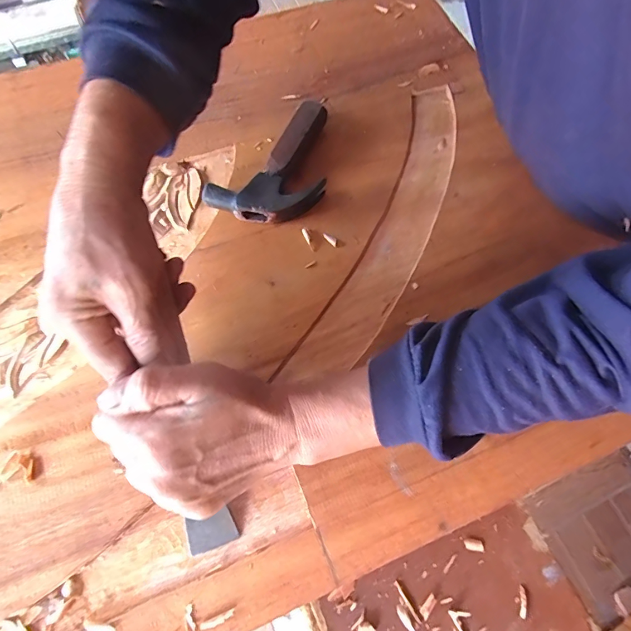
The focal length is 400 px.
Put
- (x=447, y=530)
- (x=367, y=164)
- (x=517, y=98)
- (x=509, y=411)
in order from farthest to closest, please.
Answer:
(x=367, y=164) > (x=517, y=98) > (x=447, y=530) > (x=509, y=411)

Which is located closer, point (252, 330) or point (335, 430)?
point (335, 430)

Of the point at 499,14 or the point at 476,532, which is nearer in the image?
the point at 499,14

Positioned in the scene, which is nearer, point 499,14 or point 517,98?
point 499,14

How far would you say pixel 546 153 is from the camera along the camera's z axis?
13.66 inches

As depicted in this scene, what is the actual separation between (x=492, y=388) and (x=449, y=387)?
29 millimetres

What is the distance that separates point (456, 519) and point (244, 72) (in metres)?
0.500

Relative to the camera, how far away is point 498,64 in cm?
32.4

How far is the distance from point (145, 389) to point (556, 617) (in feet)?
1.136

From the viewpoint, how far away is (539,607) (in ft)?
1.002

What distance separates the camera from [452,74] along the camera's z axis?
46.4 centimetres

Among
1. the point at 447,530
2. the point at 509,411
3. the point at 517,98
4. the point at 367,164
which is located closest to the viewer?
the point at 509,411

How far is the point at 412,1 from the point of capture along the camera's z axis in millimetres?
505

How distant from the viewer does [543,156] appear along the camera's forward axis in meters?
0.354

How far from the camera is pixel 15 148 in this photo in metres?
0.410

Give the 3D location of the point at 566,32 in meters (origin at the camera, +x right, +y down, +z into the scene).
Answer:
(0.151, -0.171, 0.240)

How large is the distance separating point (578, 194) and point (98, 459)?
1.527 feet

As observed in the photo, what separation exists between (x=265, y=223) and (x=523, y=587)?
375 millimetres

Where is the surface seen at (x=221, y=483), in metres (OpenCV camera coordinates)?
(-0.062, 0.111, 0.263)

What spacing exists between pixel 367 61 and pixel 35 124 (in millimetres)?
374

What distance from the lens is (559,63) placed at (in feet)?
0.858

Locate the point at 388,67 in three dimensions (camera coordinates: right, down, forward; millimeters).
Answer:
(86, -293, 468)

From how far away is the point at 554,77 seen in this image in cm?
27.5
